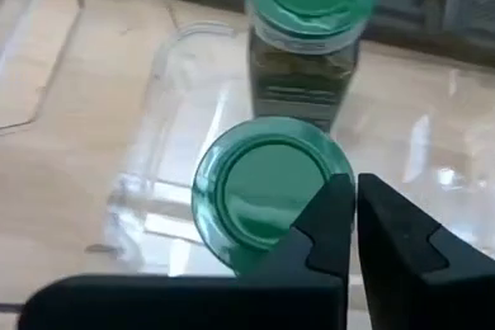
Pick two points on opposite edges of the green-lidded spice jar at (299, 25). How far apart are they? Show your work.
Physical size: about 3.8 cm
Opposite edges: (249, 14), (357, 38)
Size in pixels = sqrt((357 - 249)^2 + (38 - 14)^2) = 111 px
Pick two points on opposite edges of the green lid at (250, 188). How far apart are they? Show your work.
Physical size: about 4.2 cm
Opposite edges: (200, 232), (318, 131)
Size in pixels = sqrt((318 - 200)^2 + (232 - 131)^2) = 155 px
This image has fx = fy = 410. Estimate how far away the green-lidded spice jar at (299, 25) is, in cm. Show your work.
Depth = focal length * physical size / size in pixels = 410 * 3.8 / 111 = 14.0 cm
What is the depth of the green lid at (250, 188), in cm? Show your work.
Depth = focal length * physical size / size in pixels = 410 * 4.2 / 155 = 11.1 cm
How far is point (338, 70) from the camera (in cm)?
16.1
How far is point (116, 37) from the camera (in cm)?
25.1
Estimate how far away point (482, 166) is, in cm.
23.9
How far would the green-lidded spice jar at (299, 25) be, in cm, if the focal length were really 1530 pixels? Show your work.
Depth = focal length * physical size / size in pixels = 1530 * 3.8 / 111 = 52.4 cm
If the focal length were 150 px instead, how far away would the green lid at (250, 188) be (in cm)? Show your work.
Depth = focal length * physical size / size in pixels = 150 * 4.2 / 155 = 4.1 cm
